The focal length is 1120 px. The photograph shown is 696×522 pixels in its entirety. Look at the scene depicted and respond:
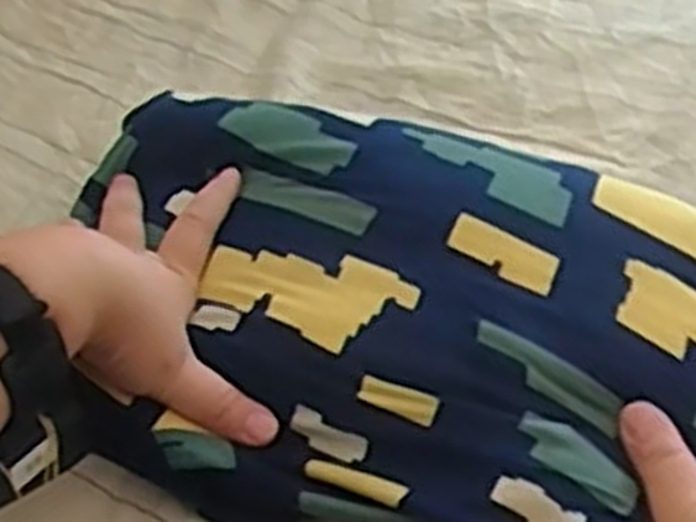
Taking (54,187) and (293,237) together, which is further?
(54,187)

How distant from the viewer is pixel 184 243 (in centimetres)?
55.3

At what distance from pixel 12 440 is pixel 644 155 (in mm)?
435

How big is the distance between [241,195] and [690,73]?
339 mm

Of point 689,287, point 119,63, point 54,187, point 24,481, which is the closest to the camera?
point 24,481

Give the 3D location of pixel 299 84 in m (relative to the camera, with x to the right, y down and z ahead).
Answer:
(-0.033, -0.116, 0.743)

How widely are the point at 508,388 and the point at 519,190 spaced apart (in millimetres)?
111

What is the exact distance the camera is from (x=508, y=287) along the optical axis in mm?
510

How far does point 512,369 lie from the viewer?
481 millimetres

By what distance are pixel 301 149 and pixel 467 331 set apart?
0.142m

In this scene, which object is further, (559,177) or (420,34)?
(420,34)

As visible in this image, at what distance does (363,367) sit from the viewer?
0.489m

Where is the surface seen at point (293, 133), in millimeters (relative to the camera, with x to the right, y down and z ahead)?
(-29, -66, 581)

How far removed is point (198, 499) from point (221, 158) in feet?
0.622

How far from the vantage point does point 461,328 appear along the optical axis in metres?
0.491

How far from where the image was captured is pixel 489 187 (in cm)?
54.8

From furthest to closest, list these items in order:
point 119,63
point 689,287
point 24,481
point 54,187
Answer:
1. point 119,63
2. point 54,187
3. point 689,287
4. point 24,481

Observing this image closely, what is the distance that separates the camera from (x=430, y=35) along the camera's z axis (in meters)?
0.797

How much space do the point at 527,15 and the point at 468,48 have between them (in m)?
0.058

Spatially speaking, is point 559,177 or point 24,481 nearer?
point 24,481

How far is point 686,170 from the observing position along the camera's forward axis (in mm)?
692

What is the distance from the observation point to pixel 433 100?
74.5 centimetres

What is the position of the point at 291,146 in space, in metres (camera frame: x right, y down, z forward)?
(-0.029, -0.058, 0.577)
